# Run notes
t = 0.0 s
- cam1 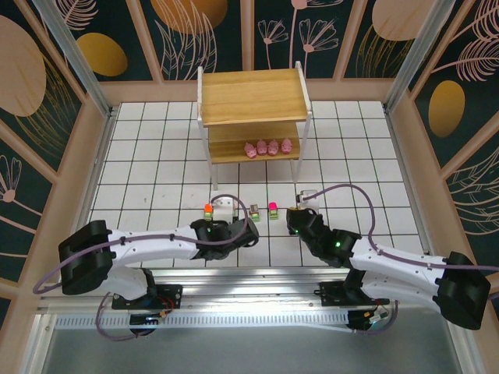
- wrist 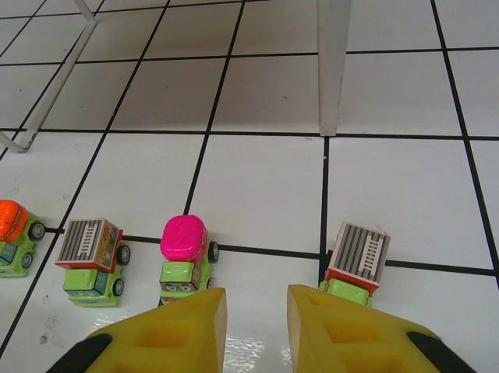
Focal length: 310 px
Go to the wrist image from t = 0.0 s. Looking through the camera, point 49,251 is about 23.0 centimeters away.
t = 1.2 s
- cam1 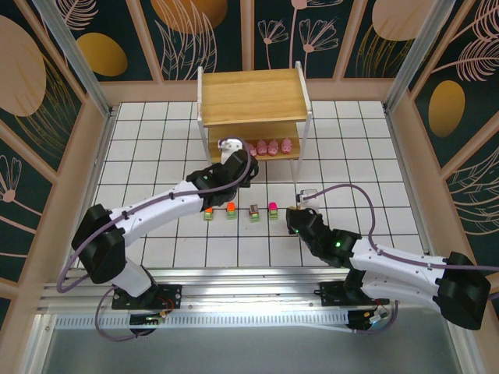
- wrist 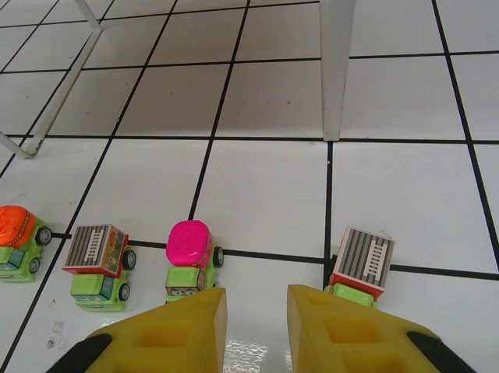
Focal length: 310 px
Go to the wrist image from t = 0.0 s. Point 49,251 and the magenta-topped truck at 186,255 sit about 12.6 centimeters from each other.
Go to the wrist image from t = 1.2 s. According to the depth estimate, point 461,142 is 22.6 centimeters from the camera.
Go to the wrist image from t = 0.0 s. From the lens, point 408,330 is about 6.2 centimeters away.
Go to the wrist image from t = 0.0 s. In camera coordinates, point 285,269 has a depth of 19.7 centimeters.
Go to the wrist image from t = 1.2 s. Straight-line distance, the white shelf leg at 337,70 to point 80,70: 30.8 centimeters.
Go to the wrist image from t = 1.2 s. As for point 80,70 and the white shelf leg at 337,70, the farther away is point 80,70.
